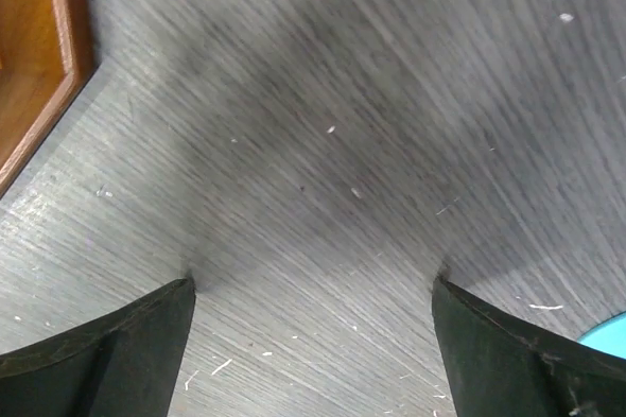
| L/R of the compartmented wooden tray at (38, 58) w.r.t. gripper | left |
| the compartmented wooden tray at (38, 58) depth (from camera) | 8.7 cm |
